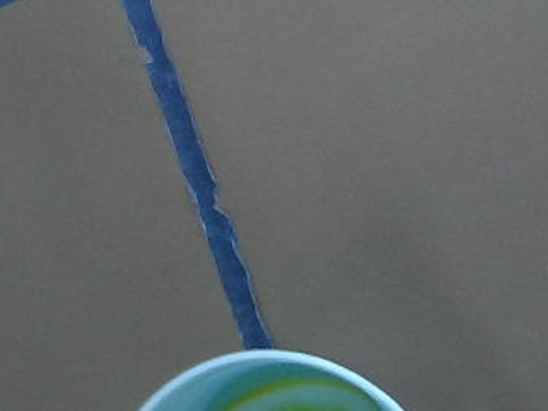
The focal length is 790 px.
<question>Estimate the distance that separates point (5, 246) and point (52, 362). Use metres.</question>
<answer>Just about 0.043 metres.</answer>
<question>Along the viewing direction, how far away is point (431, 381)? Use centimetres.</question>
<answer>That's 25.2 centimetres.</answer>
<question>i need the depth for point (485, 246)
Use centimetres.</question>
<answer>25.4 centimetres, roughly.</answer>
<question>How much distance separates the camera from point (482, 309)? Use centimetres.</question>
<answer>Depth: 25.2 centimetres.</answer>
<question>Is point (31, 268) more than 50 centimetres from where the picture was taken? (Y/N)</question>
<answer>N</answer>
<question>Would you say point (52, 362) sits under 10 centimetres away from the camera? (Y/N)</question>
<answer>N</answer>
